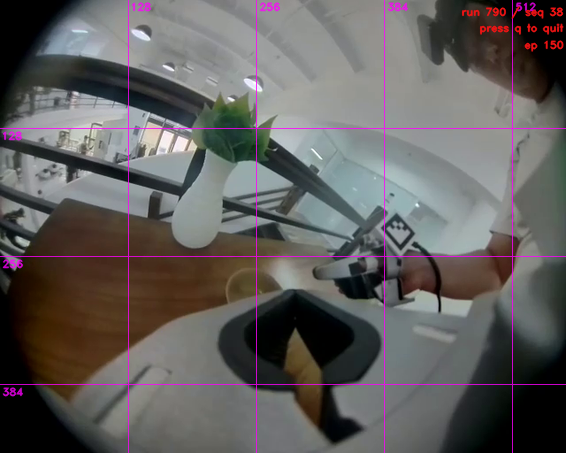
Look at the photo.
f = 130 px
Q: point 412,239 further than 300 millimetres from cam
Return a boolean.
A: False
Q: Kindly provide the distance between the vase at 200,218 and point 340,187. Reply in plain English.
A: It comes to 4443 millimetres.
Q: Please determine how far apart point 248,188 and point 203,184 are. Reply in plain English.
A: I'd say 1987 millimetres.
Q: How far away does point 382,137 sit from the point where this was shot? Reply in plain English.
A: 1594 millimetres from the camera.
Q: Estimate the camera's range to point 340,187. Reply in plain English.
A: About 4112 millimetres.
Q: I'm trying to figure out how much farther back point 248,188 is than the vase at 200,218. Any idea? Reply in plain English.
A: by 1822 millimetres
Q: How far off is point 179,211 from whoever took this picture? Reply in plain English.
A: It's 207 millimetres away.
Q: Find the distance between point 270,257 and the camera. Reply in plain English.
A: Roughly 422 millimetres from the viewpoint.
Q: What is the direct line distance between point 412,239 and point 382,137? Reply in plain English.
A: Estimated: 2304 millimetres.
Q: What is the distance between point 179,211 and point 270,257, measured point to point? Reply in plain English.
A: That's roughly 287 millimetres.
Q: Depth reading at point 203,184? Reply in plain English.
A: That's 209 millimetres.
